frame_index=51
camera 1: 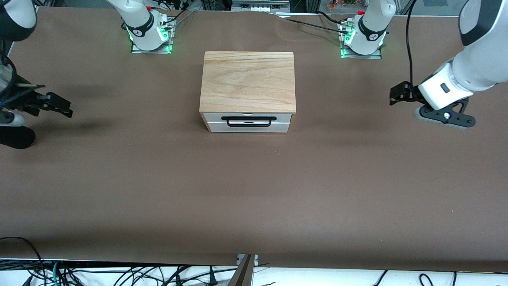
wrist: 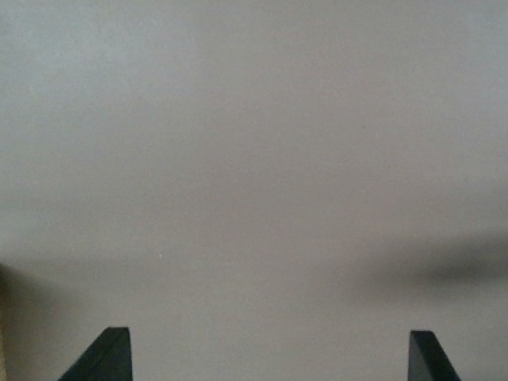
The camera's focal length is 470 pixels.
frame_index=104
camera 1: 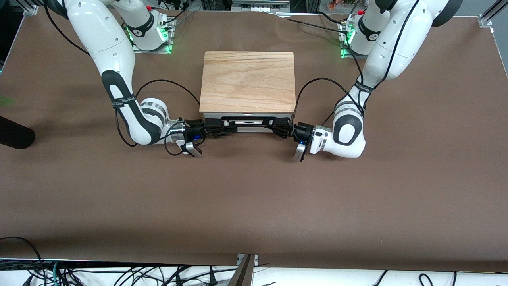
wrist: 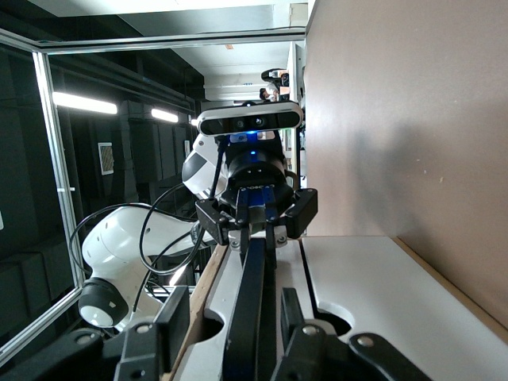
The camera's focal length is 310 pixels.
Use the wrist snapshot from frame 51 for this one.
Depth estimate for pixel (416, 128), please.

50.2 centimeters.

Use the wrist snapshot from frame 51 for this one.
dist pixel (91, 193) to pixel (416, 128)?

37.2 centimeters.

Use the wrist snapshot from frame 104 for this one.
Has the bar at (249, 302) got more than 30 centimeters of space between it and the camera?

No.

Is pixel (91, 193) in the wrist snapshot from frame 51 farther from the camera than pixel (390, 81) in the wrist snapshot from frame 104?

Yes.

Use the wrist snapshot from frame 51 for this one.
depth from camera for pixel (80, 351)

59.5 centimeters.

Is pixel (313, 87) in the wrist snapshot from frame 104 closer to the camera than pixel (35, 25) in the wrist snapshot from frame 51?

No.

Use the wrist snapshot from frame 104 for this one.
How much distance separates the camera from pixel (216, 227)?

29.1 centimeters.

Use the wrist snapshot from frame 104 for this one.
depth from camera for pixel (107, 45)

131.2 centimeters.

